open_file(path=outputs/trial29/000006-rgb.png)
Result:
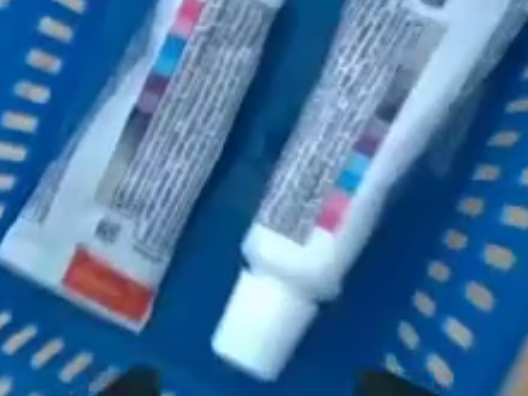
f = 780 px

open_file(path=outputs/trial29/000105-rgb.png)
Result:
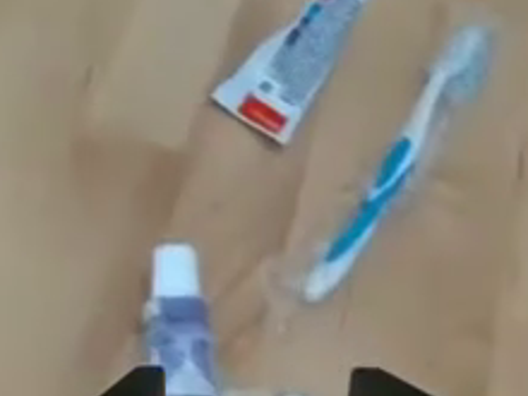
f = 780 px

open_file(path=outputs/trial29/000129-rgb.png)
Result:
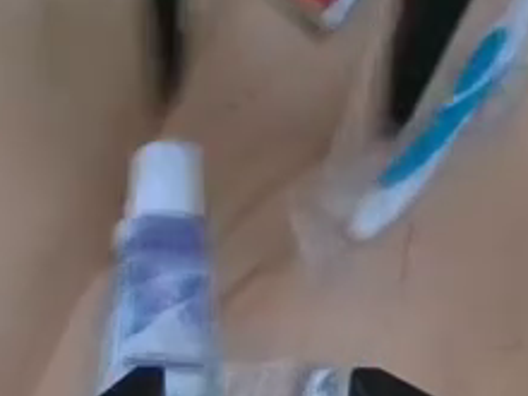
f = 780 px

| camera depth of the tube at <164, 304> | 0.17 metres |
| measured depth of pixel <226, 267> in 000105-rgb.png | 0.30 metres |
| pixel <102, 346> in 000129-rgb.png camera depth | 0.18 metres |
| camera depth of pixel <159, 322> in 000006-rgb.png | 0.17 metres |
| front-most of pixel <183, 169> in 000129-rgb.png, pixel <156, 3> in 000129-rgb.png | pixel <156, 3> in 000129-rgb.png |
